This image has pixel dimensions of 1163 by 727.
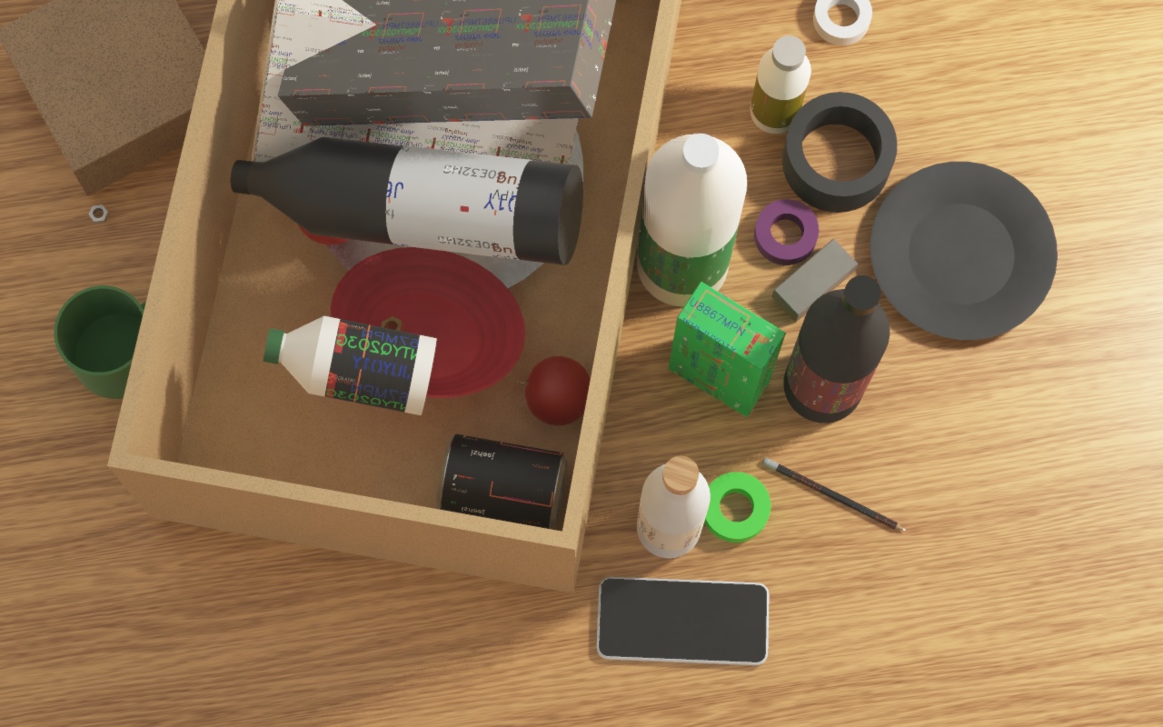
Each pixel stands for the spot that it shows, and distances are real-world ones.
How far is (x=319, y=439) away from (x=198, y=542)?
14.7 centimetres

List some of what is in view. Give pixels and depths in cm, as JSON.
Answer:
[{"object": "plate", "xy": [963, 250], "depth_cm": 227.9}, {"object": "box", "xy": [724, 349], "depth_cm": 208.1}]

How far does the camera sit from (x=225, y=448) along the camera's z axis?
2223 mm

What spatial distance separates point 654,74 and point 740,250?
255 mm

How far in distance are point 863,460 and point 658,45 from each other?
44.0 centimetres

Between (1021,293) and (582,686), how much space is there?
56.1 centimetres

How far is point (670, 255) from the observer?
212.4 cm

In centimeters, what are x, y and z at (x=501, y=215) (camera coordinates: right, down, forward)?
(-6.8, -12.7, 204.2)

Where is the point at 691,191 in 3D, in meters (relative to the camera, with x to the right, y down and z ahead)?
(0.093, -0.146, 2.009)

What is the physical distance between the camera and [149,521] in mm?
2207

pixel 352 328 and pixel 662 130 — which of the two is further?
pixel 662 130

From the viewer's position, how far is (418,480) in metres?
2.217

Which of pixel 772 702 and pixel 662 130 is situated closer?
pixel 772 702

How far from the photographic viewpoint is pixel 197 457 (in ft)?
7.285

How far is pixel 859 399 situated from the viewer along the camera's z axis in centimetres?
220.5

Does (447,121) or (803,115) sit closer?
(447,121)

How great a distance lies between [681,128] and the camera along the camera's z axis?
231.3 cm

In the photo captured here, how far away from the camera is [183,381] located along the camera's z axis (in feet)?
7.153
